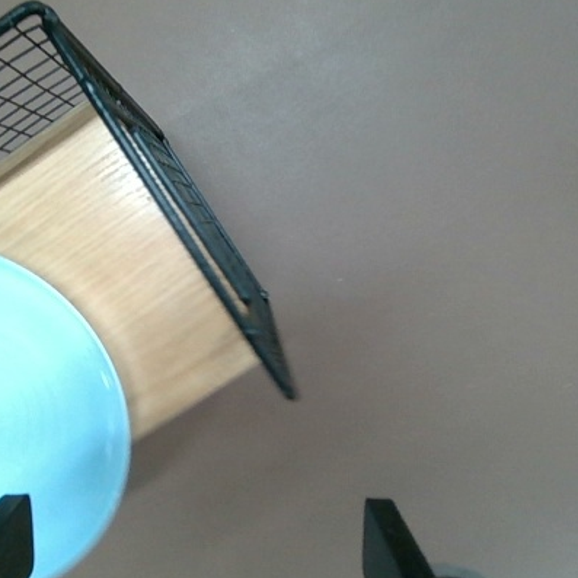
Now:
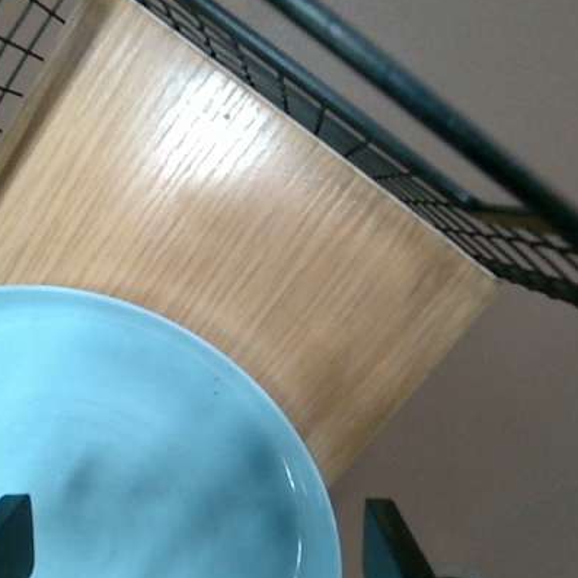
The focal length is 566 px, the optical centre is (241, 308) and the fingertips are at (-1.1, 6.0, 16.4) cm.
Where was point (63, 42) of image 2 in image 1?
[67, 119]
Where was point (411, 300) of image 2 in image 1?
[219, 342]
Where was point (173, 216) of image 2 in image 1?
[97, 243]
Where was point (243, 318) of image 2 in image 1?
[118, 318]
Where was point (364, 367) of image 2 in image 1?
[181, 371]
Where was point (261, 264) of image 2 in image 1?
[139, 290]
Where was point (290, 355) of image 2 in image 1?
[139, 350]
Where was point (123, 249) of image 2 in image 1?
[59, 251]
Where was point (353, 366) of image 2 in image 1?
[174, 369]
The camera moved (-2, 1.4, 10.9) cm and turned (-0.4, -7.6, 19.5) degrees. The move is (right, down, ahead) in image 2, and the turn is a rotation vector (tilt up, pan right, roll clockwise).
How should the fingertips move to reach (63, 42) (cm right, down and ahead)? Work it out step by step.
Same point in image 1: (67, 119)
Lens distortion: small
With the camera's turn undone = (67, 119) rotated by (0.4, 7.6, -19.5) degrees = (94, 176)
Parallax in y = 176 - 42 = 134 px
Pixels from centre = 176 - 308 = -132 px
Depth = (focal length · move down - pixels from centre · move ahead) / parallax = (566 · 1.4 - (-132) · 10.9) / 134 = (792.4 - (-1438.8)) / 134 = 2231.2 / 134 = 16.7 cm
Right of the camera = (x - centre x) · depth / focal length = (63 - 241) · 16.7 / 566 = -5.3 cm
Down from the camera = (y - centre y) · depth / focal length = (42 - 308) · 16.7 / 566 = -7.8 cm
From the fingertips = (right, down, depth) - fingertips = (-5.3, -7.8, 16.7) - (-1.1, 6.0, 16.4) = (-4.2, -13.8, 0.3) cm
Between the fingers? no
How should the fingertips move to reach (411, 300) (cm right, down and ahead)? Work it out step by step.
Same point in image 1: (219, 342)
Lens distortion: small
With the camera's turn undone = (219, 342) rotated by (0.4, 7.6, -19.5) degrees = (305, 331)
Parallax in x = 305 - 411 = -106 px
Pixels from centre = 305 - 241 = 64 px
Depth = (focal length · move right - pixels from centre · move ahead) / parallax = (566 · (-2) - 64 · 10.9) / (-106) = (-1132 - 697.6) / (-106) = -1829.6 / (-106) = 17.3 cm
Right of the camera = (x - centre x) · depth / focal length = (411 - 241) · 17.3 / 566 = 5.2 cm
Down from the camera = (y - centre y) · depth / focal length = (300 - 308) · 17.3 / 566 = -0.2 cm
From the fingertips = (right, down, depth) - fingertips = (5.2, -0.2, 17.3) - (-1.1, 6.0, 16.4) = (6.3, -6.2, 0.9) cm
Between the fingers? no
